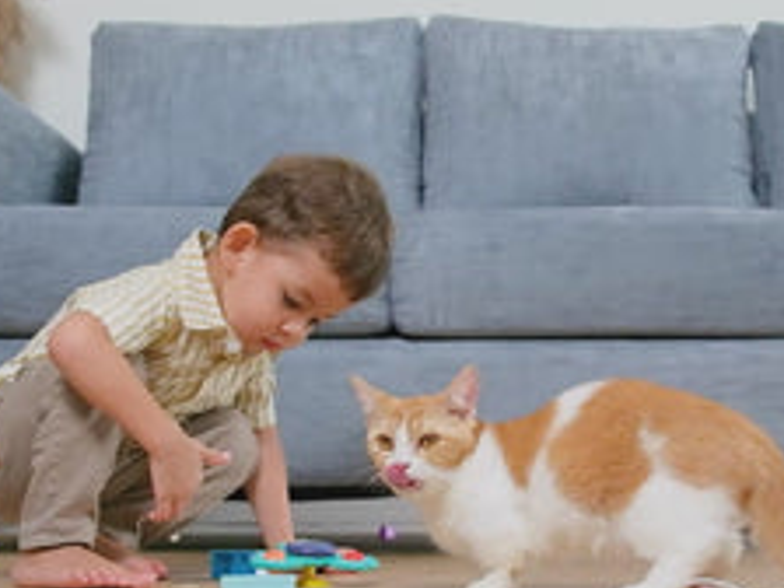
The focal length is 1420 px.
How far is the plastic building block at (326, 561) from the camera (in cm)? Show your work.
Edge pixels: (250, 560), (378, 560)
True size ~ 16.5 cm
Apparent size = 378 - 250 = 128 px
Distance = focal length * true size / apparent size = 1420 * 16.5 / 128 = 183.0 cm
